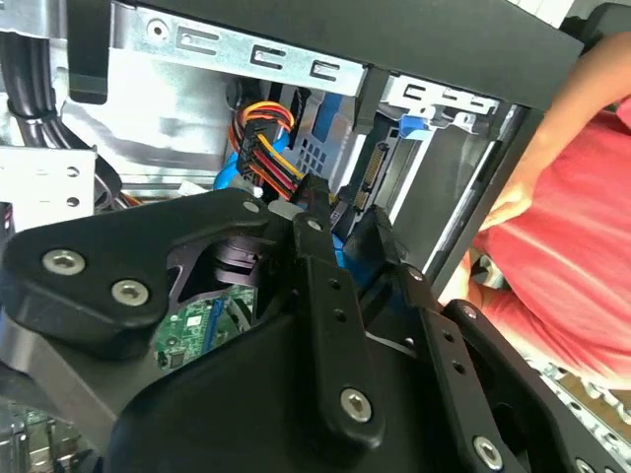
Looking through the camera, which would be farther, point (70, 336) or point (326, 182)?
point (326, 182)

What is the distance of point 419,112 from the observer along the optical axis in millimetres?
184

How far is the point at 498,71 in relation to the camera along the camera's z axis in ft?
0.571

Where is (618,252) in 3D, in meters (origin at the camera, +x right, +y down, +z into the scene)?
(0.481, 0.029, 0.610)

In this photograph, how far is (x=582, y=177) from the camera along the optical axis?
24.71 inches

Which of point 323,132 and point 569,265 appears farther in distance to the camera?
point 569,265

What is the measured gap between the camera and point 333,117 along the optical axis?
205 millimetres

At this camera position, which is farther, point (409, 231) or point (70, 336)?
point (409, 231)

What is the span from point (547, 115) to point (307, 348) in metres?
0.585

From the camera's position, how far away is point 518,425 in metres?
0.090

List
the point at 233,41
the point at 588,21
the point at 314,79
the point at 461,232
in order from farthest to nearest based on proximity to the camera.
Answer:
the point at 588,21 → the point at 461,232 → the point at 314,79 → the point at 233,41

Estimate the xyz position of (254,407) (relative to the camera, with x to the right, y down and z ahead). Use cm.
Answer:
(-1.0, 2.8, 6.3)

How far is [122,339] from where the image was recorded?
6.3 cm

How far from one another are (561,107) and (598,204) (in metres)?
0.190

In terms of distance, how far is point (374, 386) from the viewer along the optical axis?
0.223ft

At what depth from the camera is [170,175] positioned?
0.308 metres

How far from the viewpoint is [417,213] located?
0.273 m

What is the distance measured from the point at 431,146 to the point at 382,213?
13.5cm

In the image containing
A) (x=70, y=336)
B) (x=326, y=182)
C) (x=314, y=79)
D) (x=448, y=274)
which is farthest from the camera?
(x=448, y=274)

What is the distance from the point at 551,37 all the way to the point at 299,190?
14.2 cm

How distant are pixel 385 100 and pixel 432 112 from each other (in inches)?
1.73

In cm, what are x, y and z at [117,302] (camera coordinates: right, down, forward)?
(-3.2, 1.1, 6.4)

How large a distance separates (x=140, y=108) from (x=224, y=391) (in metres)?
0.257
